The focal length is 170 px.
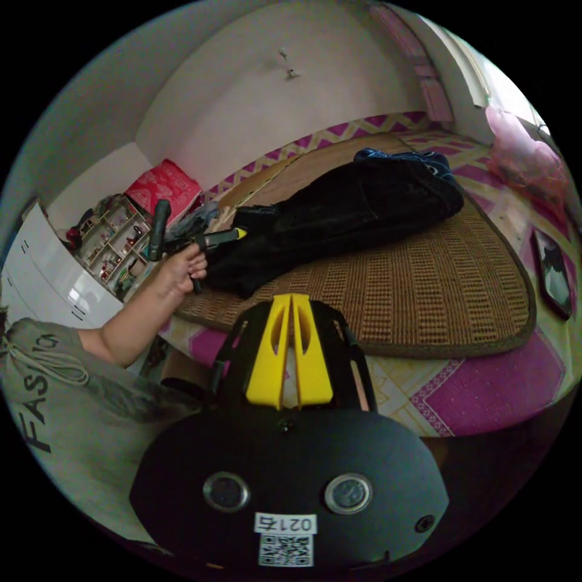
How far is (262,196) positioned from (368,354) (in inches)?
43.78

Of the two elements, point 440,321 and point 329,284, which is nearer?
point 440,321

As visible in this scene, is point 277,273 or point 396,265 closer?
point 396,265

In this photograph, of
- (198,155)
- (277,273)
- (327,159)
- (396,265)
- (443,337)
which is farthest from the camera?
(198,155)

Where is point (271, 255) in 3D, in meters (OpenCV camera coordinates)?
(-0.048, -0.095, 0.401)

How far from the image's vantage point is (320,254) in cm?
36.8

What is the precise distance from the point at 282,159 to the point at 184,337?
2.650 m

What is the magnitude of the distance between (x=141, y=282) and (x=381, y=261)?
7.101 feet

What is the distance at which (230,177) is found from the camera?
2.506 meters

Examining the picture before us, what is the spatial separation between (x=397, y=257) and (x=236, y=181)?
10.441 ft

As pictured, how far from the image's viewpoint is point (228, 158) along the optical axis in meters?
2.207

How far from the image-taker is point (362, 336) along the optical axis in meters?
0.242

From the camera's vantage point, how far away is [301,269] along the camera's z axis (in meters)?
0.397

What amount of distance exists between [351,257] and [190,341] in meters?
0.467

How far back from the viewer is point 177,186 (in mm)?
2480

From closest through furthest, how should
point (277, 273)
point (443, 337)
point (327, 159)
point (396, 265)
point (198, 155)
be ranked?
point (443, 337) < point (396, 265) < point (277, 273) < point (327, 159) < point (198, 155)

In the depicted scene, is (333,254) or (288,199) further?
(288,199)

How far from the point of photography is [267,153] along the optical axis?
6.630ft

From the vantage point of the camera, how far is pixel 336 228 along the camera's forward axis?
0.353 meters

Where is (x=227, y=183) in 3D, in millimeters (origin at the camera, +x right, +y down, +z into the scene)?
(-1175, -2034, 2628)

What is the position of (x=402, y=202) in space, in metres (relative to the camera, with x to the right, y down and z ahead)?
(0.248, -0.206, 0.303)

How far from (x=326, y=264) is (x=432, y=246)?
0.750 feet

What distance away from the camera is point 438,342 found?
0.178 meters
